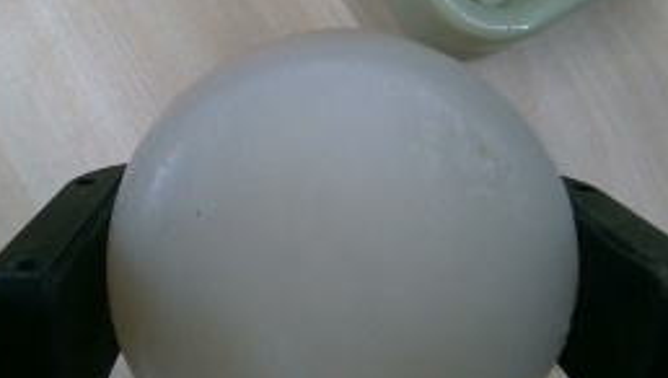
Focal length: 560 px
The direct distance between the spot at 614,164 and the white ball at 343,252 works out to 133 millimeters.
Comparing the spot at 614,164 and the spot at 288,371, the more distant object is the spot at 614,164.
The white ball at 343,252 is at a depth of 73 millimeters.
Relative to the camera, the spot at 547,91 sits at a depth of 173 millimeters.
Going straight from the spot at 148,371 to the spot at 387,86 covers 51 millimeters.
Seen from the camera, the spot at 68,343 lies at a depth of 67 millimeters.
